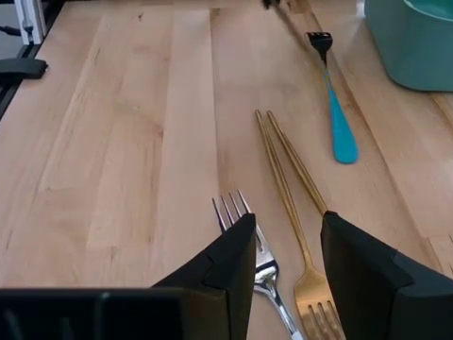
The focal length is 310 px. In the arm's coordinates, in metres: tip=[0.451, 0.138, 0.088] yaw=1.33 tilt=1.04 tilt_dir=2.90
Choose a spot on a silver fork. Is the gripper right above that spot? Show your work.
Silver fork: at (265, 271)
Where the gripper would land: (281, 303)
Error right in the image ≈ -0.009 m
Error up in the image ≈ 0.019 m
Image right, in the arm's axes = (cos(yaw), sin(yaw)) = (cos(1.33), sin(1.33)) = (0.238, 0.971)
Image up, in the arm's axes = (-sin(yaw), cos(yaw)) = (-0.971, 0.238)
Move = error right × image right + error up × image up = -0.009 × (0.238, 0.971) + 0.019 × (-0.971, 0.238) = (-0.021, -0.004) m
Goal = tip + move = (0.451, 0.138) + (-0.021, -0.004) = (0.430, 0.134) m
Distance to move = √((-0.021)² + (-0.004)²) = 0.021 m
Lined up (within 0.02 m)? 0.021 ≥ 0.02, so no
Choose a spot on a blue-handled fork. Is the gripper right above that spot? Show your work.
Blue-handled fork: at (335, 108)
Where the gripper would land: (281, 303)
Error right in the image ≈ 0.058 m
Error up in the image ≈ 0.176 m
Image right, in the arm's axes = (cos(yaw), sin(yaw)) = (cos(1.33), sin(1.33)) = (0.238, 0.971)
Image up, in the arm's axes = (-sin(yaw), cos(yaw)) = (-0.971, 0.238)
Move = error right × image right + error up × image up = 0.058 × (0.238, 0.971) + 0.176 × (-0.971, 0.238) = (-0.157, 0.098) m
Goal = tip + move = (0.451, 0.138) + (-0.157, 0.098) = (0.294, 0.236) m
Distance to move = √((-0.157)² + 0.098²) = 0.185 m
Lined up (within 0.02 m)? 0.185 ≥ 0.02, so no
